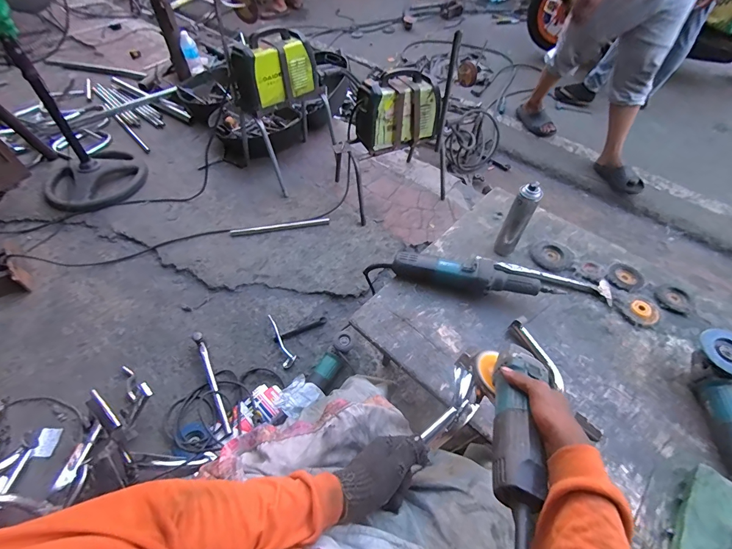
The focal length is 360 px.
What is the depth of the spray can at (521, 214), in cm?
86.7
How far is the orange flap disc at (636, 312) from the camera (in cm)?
83.3
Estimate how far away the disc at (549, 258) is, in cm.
94.3
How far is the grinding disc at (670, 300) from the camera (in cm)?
86.5
